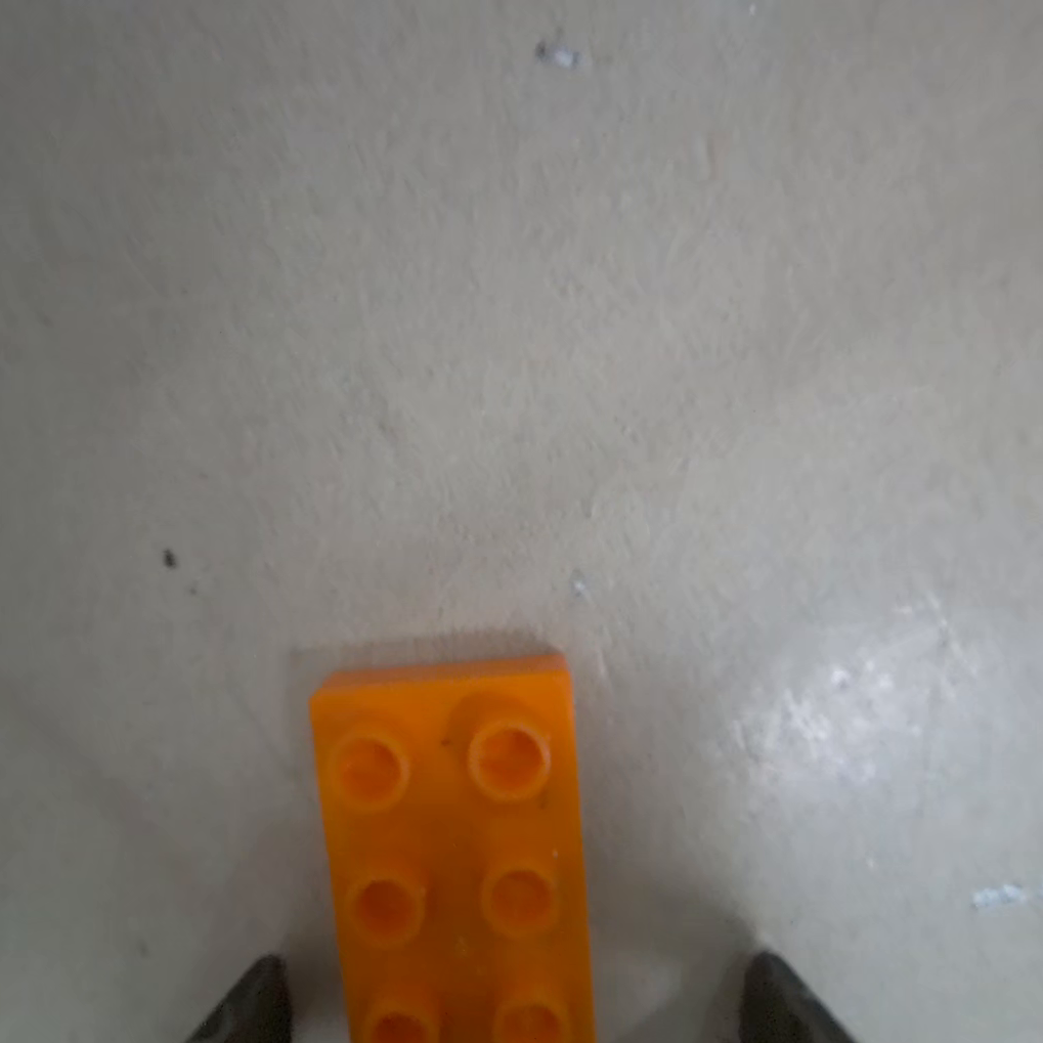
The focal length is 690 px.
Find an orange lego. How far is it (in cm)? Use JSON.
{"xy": [445, 748], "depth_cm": 8.1}
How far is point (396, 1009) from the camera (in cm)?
8.2
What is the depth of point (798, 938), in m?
0.10
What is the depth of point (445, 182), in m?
0.08
